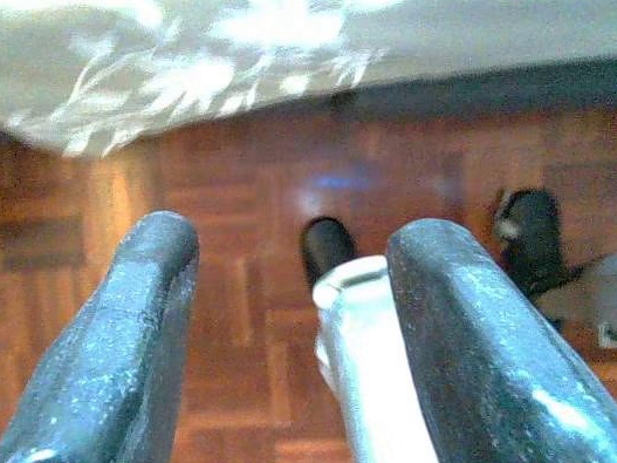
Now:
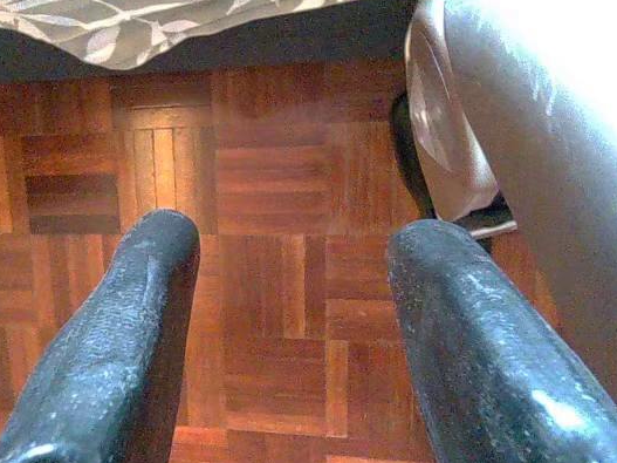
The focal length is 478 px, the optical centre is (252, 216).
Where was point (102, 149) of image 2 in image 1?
[66, 195]
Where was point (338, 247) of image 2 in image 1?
[272, 267]
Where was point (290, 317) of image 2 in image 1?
[237, 327]
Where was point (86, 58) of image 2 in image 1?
[66, 148]
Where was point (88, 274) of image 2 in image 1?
[59, 305]
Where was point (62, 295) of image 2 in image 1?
[35, 325]
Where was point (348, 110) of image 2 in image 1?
[273, 155]
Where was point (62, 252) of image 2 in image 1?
[33, 287]
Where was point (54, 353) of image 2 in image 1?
on the gripper
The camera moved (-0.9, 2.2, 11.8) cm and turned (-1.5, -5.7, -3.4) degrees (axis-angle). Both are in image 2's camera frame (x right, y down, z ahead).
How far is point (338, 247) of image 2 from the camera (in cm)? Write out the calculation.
Same point in image 1: (272, 267)
Lens distortion: small
Corrected for the turn = (272, 267) rotated by (1.5, 5.7, 3.4) degrees = (317, 257)
Parallax in x = 317 − 338 = -21 px
Pixels from centre = 317 − 252 = 65 px
Depth = (focal length × move right − pixels from centre × move ahead) ÷ parallax = (478 × (-0.9) − 65 × 11.8) ÷ (-21) = (-430.2 − 767) ÷ (-21) = -1197.2 ÷ (-21) = 57.0 cm
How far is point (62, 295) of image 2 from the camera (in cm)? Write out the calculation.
Same point in image 1: (35, 325)
Lens distortion: small
Corrected for the turn = (35, 325) rotated by (1.5, 5.7, 3.4) degrees = (86, 297)
Parallax in x = 86 − 62 = 24 px
Pixels from centre = 86 − 252 = -166 px
Depth = (focal length × move right − pixels from centre × move ahead) ÷ parallax = (478 × (-0.9) − (-166) × 11.8) ÷ 24 = (-430.2 − (-1958.8)) ÷ 24 = 1528.6 ÷ 24 = 63.7 cm
